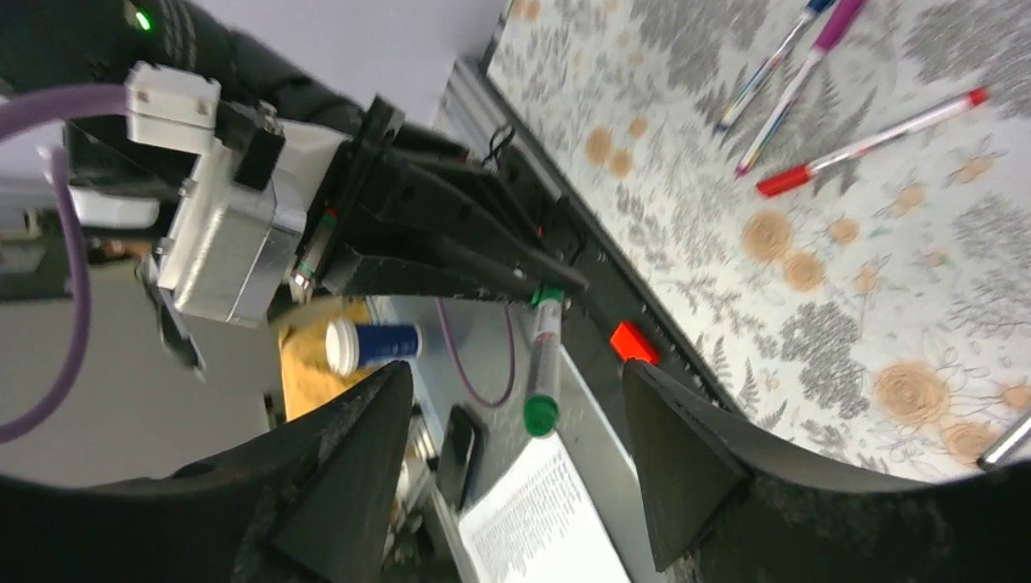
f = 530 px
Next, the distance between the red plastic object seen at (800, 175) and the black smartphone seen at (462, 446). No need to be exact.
59 cm
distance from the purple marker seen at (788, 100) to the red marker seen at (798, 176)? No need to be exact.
6 cm
